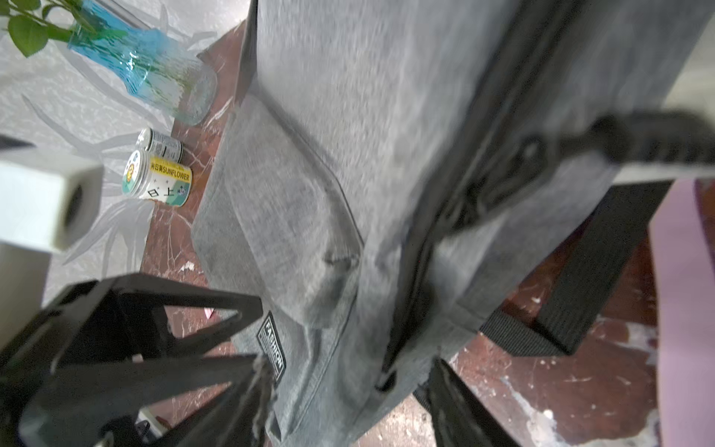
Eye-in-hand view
### Depth to the spot at (268,344), please. No need to be exact. Write numbers in words.
Twenty-one centimetres.

### Depth to the black label at (273,348), please. No need to be exact. Write numbers in words.
Twenty centimetres.

### Depth to the spot at (636,233), please. No need to be exact. Write numbers in words.
Fifteen centimetres.

### Depth to the spot at (80,117), please. No need to be exact. Write numbers in words.
Fifty-three centimetres.

### Depth to the spot at (362,110), please. No need to be exact. Write numbers in words.
Twelve centimetres.

### Depth to the spot at (110,386), please. No need to be exact. Write numbers in words.
Nine centimetres.

### For this photo, is the spot at (159,206) or the spot at (549,406) closer to the camera?
The spot at (549,406).

### Compute the norm of the vector from the spot at (636,233) to the spot at (268,344). No need to be exact. Write numbers in words.
Twenty-six centimetres.

